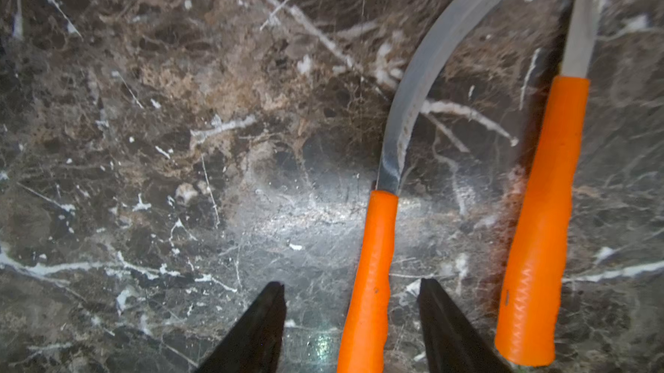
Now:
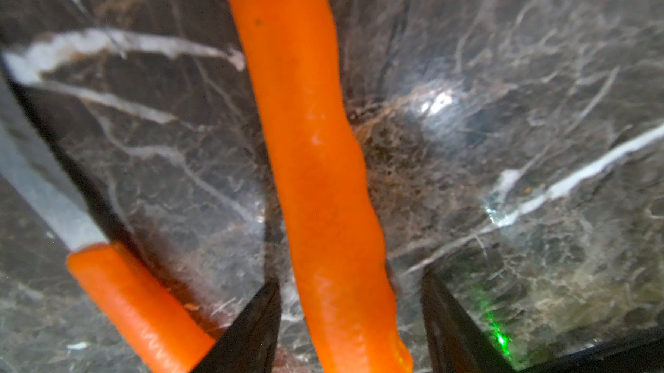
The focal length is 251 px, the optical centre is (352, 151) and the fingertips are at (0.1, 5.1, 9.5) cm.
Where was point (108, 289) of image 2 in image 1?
[383, 215]
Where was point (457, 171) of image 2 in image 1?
[581, 236]
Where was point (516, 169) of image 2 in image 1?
[611, 248]
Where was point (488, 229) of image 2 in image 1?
[581, 279]
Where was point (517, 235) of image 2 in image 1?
[596, 291]
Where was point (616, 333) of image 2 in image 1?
out of view
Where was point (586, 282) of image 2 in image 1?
[624, 348]
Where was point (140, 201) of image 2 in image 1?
[418, 179]
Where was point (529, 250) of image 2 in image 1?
[598, 305]
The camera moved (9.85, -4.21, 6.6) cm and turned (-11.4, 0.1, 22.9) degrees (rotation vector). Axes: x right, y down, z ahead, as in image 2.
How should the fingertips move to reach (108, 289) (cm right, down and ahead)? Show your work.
Match in image 1: (383, 215)
Lens distortion: small
Corrected for the turn = (383, 215) rotated by (11.4, -0.1, -22.9) degrees = (394, 149)
Parallax in x = 394 - 108 = 286 px
Pixels from centre = 394 - 352 = 42 px
Depth = (focal length * move right - pixels from centre * move ahead) / parallax = (251 * 9.85 - 42 * 6.6) / 286 = (2472.35 - 277.2) / 286 = 2195.15 / 286 = 7.7 cm
Right of the camera: about -7.5 cm
Down from the camera: about 4.0 cm
From the fingertips = (right, down, depth) - fingertips = (-7.5, 4.0, 7.7) - (0.1, 5.1, 9.5) = (-7.6, -1.1, -1.8) cm
Would closing now pinch that exact spot? no
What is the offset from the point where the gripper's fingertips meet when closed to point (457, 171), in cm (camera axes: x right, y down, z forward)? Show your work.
Match in image 1: (581, 236)
Lens distortion: small
Corrected for the turn = (581, 236) rotated by (11.4, -0.1, -22.9) degrees = (583, 92)
Parallax in x = 583 - 457 = 126 px
Pixels from centre = 583 - 352 = 231 px
Depth = (focal length * move right - pixels from centre * move ahead) / parallax = (251 * 9.85 - 231 * 6.6) / 126 = (2472.35 - 1524.6) / 126 = 947.75 / 126 = 7.5 cm
Right of the camera = (x - centre x) * depth / focal length = (457 - 352) * 7.5 / 251 = 3.1 cm
Down from the camera = (y - centre y) * depth / focal length = (171 - 151) * 7.5 / 251 = 0.6 cm
From the fingertips = (right, down, depth) - fingertips = (3.1, 0.6, 7.5) - (0.1, 5.1, 9.5) = (3.0, -4.5, -2.0) cm
Would closing now pinch that exact spot? no
